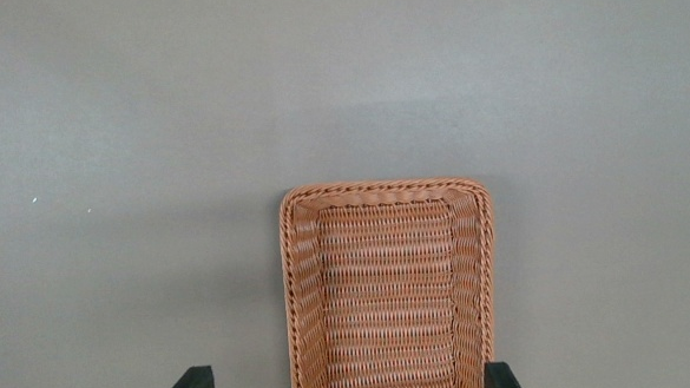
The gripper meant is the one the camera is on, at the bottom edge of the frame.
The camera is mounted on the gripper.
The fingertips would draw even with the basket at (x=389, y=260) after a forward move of 0.412 m.
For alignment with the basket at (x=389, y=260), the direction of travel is right.
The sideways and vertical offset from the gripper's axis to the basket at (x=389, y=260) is 0.027 m right and 0.057 m down.
